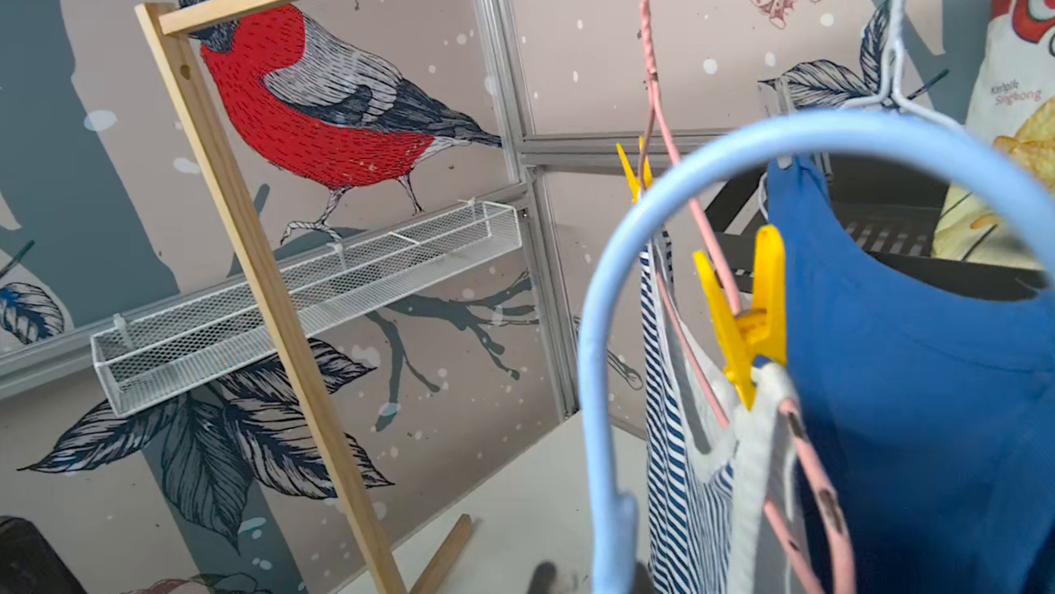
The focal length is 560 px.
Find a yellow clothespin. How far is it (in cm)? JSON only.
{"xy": [750, 335], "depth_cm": 16.7}
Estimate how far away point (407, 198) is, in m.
0.753
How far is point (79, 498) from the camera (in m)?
0.558
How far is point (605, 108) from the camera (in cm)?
72.9
